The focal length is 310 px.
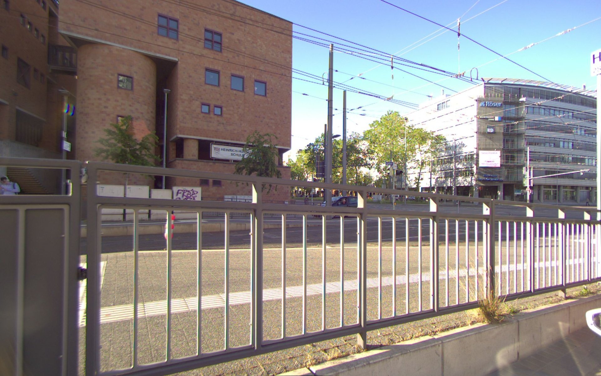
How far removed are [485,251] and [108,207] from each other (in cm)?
1254

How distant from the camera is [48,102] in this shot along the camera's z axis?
33.6 metres

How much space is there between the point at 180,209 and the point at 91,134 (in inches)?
677

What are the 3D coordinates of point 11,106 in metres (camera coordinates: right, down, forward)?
(-24.91, -6.87, 26.37)

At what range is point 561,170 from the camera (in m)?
57.8

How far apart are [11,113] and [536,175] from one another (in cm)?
8570

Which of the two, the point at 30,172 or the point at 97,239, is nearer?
the point at 97,239

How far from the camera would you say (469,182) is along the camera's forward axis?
67.6 meters

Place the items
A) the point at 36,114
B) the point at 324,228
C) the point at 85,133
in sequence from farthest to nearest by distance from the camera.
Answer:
the point at 36,114 > the point at 85,133 > the point at 324,228

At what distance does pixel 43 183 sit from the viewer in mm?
28144

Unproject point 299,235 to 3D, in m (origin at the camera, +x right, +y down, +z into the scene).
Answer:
(-0.12, 1.41, 10.13)

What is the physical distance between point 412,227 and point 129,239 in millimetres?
10086

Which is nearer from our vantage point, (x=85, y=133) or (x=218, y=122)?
(x=85, y=133)

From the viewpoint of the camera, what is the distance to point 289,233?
10403 millimetres

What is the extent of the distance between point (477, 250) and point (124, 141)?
21781 millimetres

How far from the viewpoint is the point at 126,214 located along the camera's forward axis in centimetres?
1220

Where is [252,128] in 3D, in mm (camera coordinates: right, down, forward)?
(-5229, -6176, 32115)

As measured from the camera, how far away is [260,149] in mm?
26060

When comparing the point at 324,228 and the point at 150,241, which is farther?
the point at 324,228

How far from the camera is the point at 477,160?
214ft

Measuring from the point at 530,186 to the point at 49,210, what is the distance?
83.3 metres

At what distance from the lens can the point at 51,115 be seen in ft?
111

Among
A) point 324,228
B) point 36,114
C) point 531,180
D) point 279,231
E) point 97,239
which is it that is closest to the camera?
point 97,239
